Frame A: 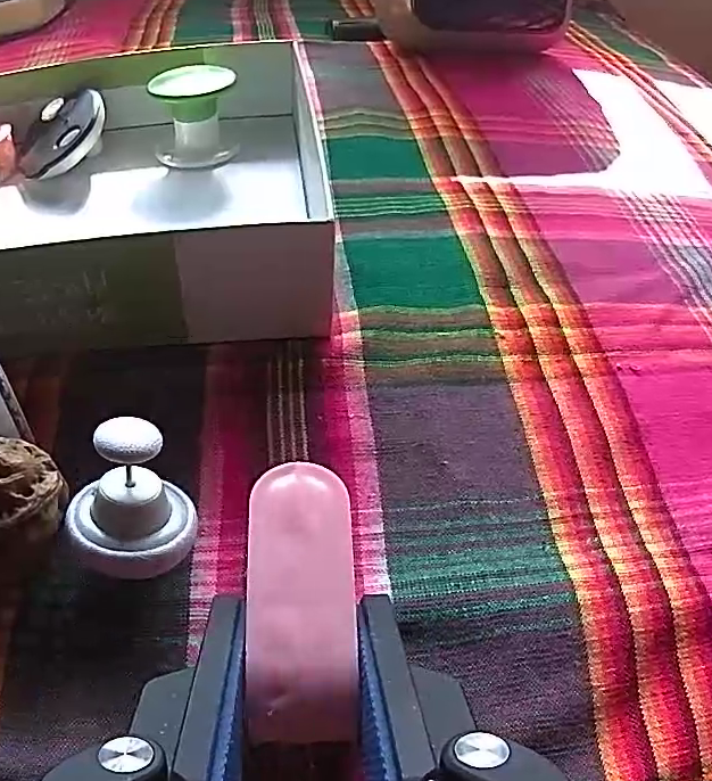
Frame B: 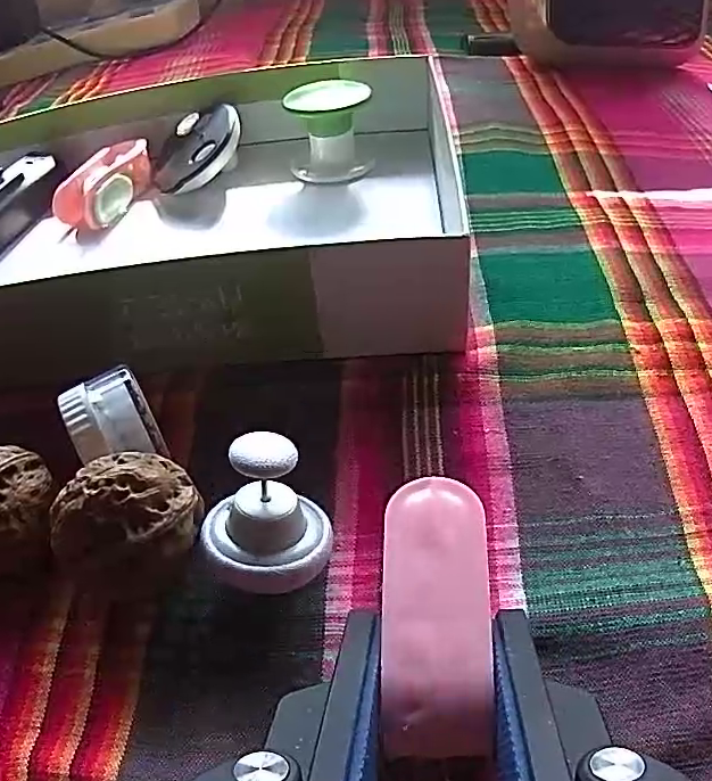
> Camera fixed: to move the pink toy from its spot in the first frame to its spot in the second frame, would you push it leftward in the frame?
no
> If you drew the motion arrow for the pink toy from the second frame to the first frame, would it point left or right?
left
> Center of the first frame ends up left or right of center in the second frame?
right
